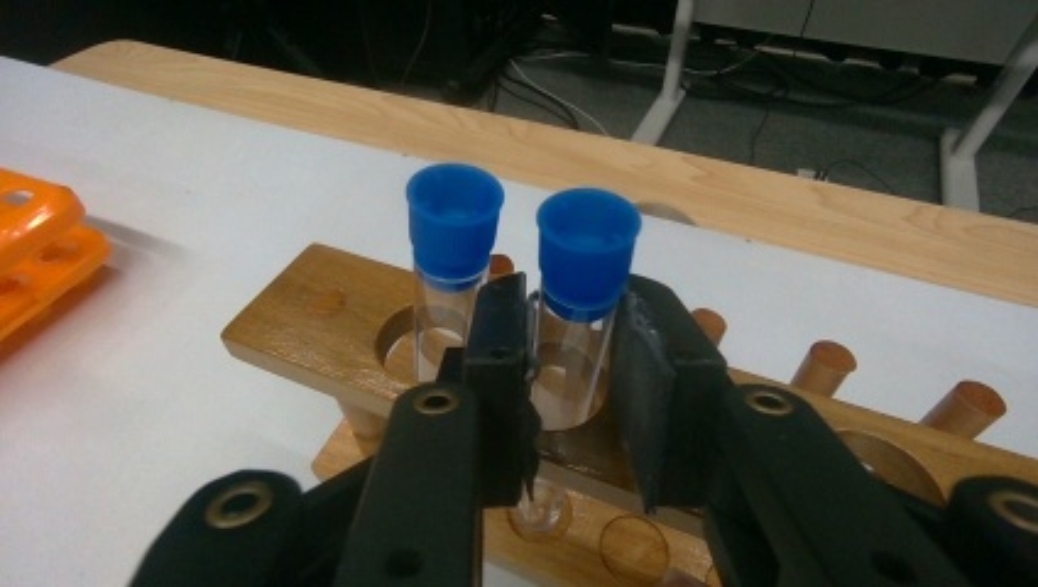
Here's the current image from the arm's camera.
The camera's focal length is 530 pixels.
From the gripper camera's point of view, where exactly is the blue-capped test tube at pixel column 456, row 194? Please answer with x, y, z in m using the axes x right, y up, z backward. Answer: (-0.010, 0.017, -0.091)
